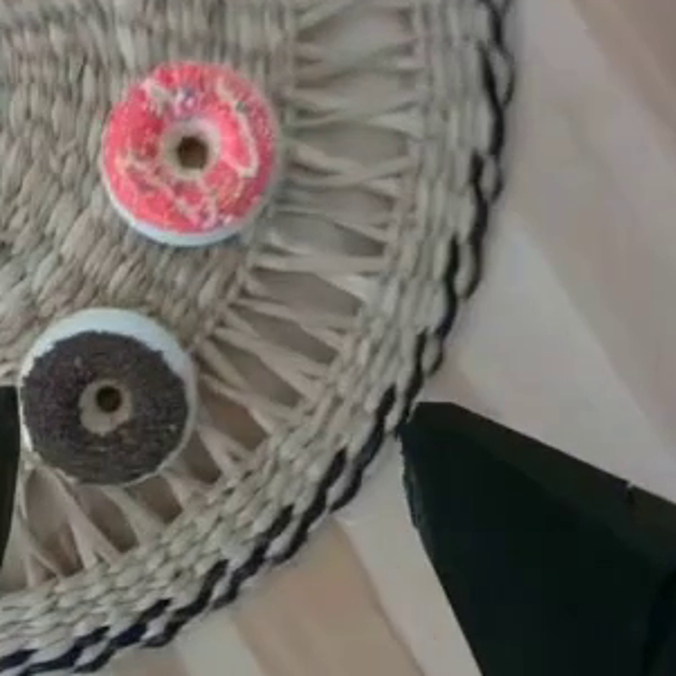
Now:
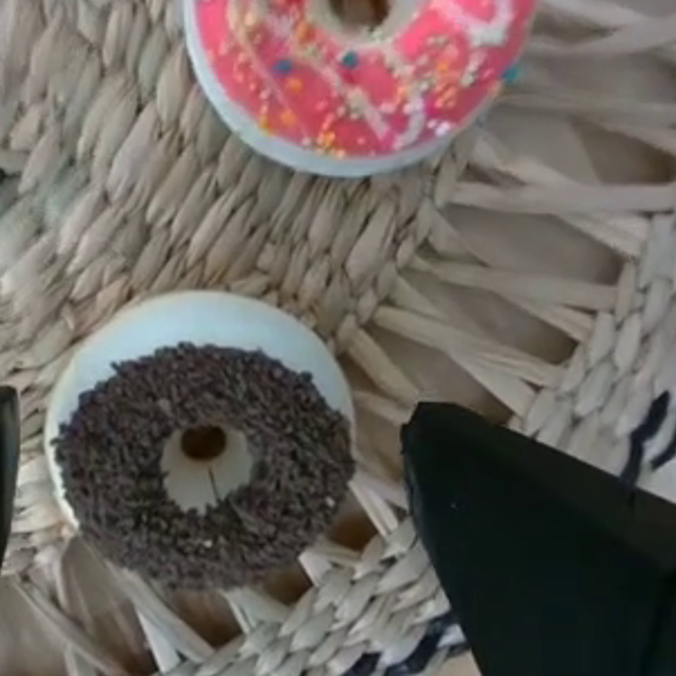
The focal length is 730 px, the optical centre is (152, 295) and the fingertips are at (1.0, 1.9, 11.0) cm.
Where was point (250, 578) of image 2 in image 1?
[126, 475]
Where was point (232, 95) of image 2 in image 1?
[119, 201]
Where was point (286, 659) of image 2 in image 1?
[165, 561]
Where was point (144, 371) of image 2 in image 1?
[70, 345]
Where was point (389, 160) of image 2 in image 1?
[204, 236]
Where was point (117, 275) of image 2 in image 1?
[65, 304]
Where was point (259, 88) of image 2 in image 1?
[132, 197]
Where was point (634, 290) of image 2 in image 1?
[364, 320]
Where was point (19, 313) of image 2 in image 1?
[7, 325]
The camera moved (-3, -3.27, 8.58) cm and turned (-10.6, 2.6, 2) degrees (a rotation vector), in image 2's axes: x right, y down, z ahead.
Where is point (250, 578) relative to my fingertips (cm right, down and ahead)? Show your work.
Match in image 1: (126, 475)
Lens distortion: small
With the camera's turn undone = (126, 475) rotated by (10.6, -2.6, -2) degrees = (98, 338)
Parallax in y = 338 - 578 = -240 px
Pixels from centre = 338 - 295 = 43 px
Depth = (focal length * move down - pixels from centre * move ahead) / parallax = (730 * (-3.27) - 43 * 8.58) / (-240) = (-2387.1 - 368.94) / (-240) = -2756.04 / (-240) = 11.5 cm
Right of the camera = (x - centre x) * depth / focal length = (250 - 152) * 11.5 / 730 = 1.5 cm
Down from the camera = (y - centre y) * depth / focal length = (578 - 295) * 11.5 / 730 = 4.5 cm
From the fingertips = (right, down, depth) - fingertips = (1.5, 4.5, 11.5) - (1.0, 1.9, 11.0) = (0.5, 2.6, 0.5) cm
Would the fingertips close on that exact spot? no
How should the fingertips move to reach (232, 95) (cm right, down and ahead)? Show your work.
Match in image 1: (119, 201)
Lens distortion: small
With the camera's turn undone = (119, 201) rotated by (10.6, -2.6, -2) degrees = (78, 60)
Parallax in x = 78 - 232 = -154 px
Pixels from centre = 78 - 152 = -74 px
Depth = (focal length * move right - pixels from centre * move ahead) / parallax = (730 * (-3) - (-74) * 8.58) / (-154) = (-2190 - (-634.92)) / (-154) = -1555.08 / (-154) = 10.1 cm
Right of the camera = (x - centre x) * depth / focal length = (232 - 152) * 10.1 / 730 = 1.1 cm
Down from the camera = (y - centre y) * depth / focal length = (95 - 295) * 10.1 / 730 = -2.8 cm
From the fingertips = (right, down, depth) - fingertips = (1.1, -2.8, 10.1) - (1.0, 1.9, 11.0) = (0.1, -4.7, -0.9) cm
Would the fingertips close on that exact spot? no
